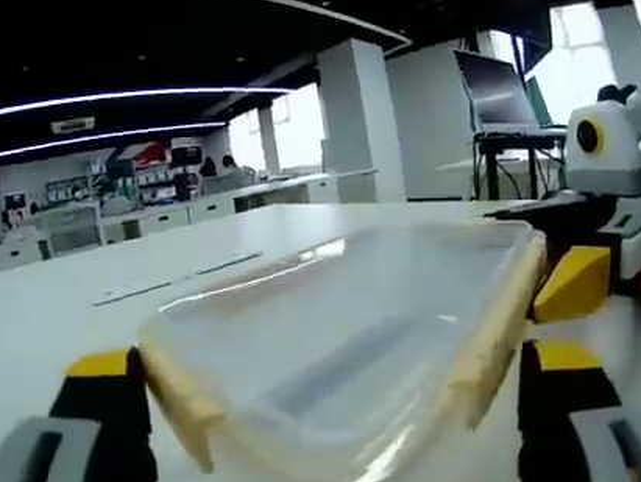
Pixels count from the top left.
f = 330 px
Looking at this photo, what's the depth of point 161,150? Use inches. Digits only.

225.0

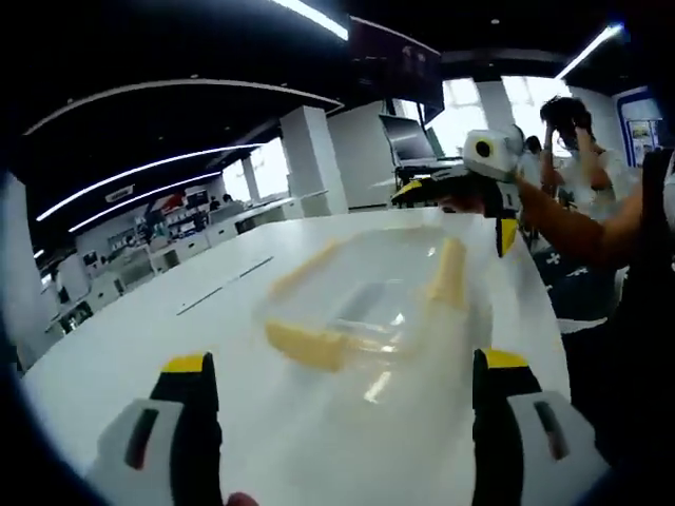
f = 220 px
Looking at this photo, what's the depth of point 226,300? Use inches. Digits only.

14.4

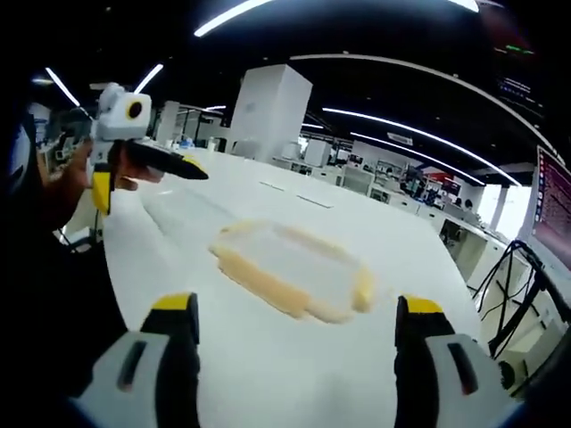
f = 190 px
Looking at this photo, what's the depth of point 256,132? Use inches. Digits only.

122.5

